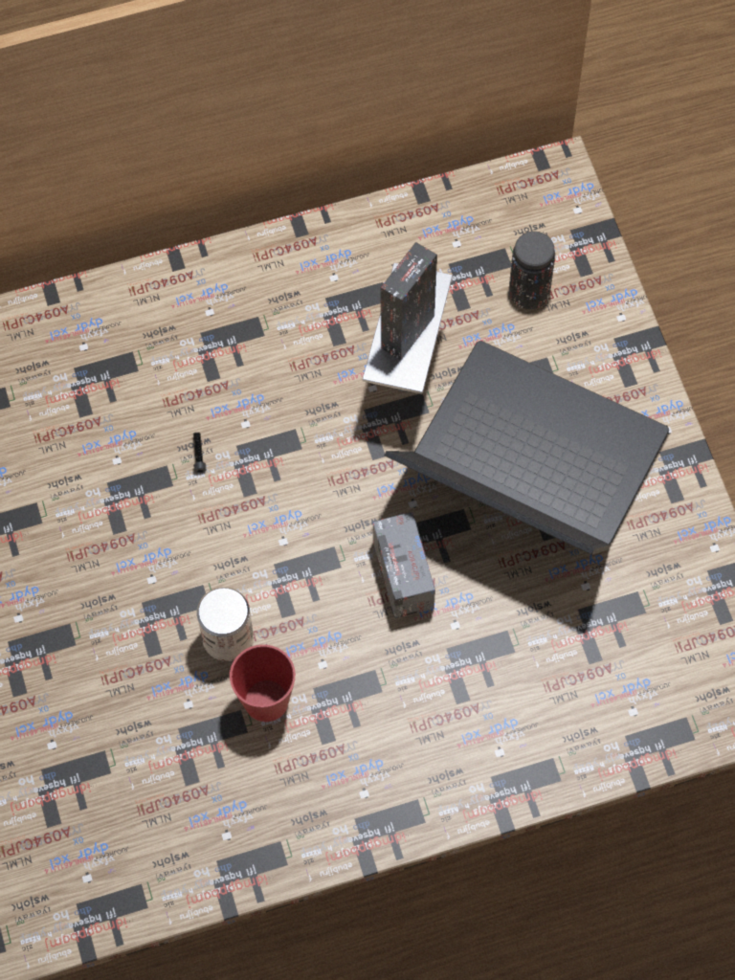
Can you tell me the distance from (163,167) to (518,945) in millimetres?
1410

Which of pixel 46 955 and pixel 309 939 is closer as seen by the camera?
pixel 46 955

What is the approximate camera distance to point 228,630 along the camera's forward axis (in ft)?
10.051

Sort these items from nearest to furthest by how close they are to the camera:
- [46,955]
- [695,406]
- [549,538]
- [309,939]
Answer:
[46,955] < [549,538] < [309,939] < [695,406]

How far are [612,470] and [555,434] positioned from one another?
0.102 meters

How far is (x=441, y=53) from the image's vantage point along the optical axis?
327.3 centimetres

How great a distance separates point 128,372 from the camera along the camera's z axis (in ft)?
10.983

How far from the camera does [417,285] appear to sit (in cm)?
304.1

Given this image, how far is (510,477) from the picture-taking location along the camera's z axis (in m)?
3.259

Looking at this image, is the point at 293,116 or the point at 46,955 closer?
the point at 46,955

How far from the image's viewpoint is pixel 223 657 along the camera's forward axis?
3.145m

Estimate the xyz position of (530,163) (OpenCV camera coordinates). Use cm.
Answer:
(25.7, -51.5, 349.0)

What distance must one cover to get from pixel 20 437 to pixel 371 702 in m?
0.669

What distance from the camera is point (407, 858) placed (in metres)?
3.044

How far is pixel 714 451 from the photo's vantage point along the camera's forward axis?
4.051 meters

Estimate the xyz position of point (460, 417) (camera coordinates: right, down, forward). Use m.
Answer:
(0.139, -0.108, 3.299)

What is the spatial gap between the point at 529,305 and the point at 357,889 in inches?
41.46
